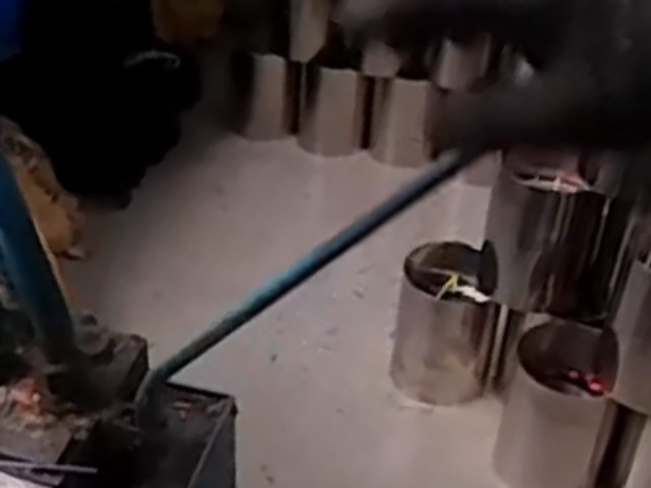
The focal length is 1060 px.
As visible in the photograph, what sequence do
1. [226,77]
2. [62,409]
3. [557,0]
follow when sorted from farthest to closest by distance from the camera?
[226,77] → [62,409] → [557,0]

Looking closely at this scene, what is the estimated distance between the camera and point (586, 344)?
3.821 ft

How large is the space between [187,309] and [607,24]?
43.16 inches

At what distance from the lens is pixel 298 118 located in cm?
180.1

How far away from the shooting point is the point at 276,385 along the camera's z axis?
4.203ft

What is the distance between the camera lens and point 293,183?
5.522ft

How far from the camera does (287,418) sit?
4.072 ft

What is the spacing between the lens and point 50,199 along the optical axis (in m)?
1.467

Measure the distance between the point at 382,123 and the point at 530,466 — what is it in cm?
73.6

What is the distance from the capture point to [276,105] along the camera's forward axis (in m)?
1.774

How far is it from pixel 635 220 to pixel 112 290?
2.341 feet

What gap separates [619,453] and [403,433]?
0.246m

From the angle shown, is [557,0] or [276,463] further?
[276,463]

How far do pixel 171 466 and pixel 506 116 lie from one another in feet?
1.636

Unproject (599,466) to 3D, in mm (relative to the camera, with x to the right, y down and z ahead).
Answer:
(293, 239, 1146)

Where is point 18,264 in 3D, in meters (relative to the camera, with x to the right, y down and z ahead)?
(-0.200, 0.013, 0.679)

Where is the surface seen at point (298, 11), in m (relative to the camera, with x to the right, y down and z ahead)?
(-0.044, -0.374, 1.712)

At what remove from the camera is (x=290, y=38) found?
174.0 centimetres

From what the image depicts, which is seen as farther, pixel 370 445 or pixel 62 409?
pixel 370 445

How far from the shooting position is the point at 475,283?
131.0 centimetres

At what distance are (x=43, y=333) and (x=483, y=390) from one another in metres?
0.699

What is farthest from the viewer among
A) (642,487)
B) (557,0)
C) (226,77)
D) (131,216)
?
(226,77)
